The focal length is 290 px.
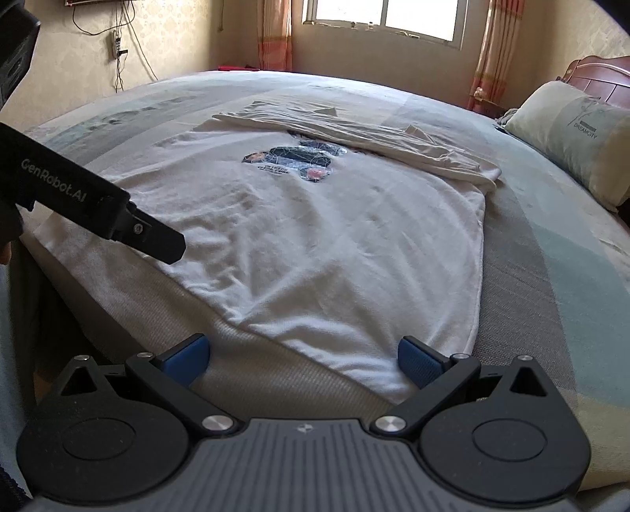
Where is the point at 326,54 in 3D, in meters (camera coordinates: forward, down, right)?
(2.085, -1.917, 0.191)

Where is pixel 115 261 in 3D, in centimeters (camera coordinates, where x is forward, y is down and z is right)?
(18.1, -0.7, -13.7)

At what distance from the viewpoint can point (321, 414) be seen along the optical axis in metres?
0.124

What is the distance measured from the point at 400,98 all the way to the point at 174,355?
3.711 feet

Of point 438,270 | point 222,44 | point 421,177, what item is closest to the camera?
point 438,270

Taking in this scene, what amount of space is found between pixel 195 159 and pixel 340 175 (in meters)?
0.170

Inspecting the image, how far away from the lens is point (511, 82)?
61.11 inches

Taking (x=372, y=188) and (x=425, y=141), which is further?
(x=425, y=141)

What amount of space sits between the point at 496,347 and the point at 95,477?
0.646 feet

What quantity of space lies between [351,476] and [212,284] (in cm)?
14.8

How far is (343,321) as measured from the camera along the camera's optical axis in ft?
0.522

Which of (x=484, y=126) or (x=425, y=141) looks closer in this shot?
(x=425, y=141)

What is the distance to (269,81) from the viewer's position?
2.977 ft

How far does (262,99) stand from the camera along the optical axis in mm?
606

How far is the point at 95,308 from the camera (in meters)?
0.163

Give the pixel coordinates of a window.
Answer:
(382, 19)

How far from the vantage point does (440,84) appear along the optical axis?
1.882 metres

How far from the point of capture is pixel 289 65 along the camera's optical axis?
217.2cm
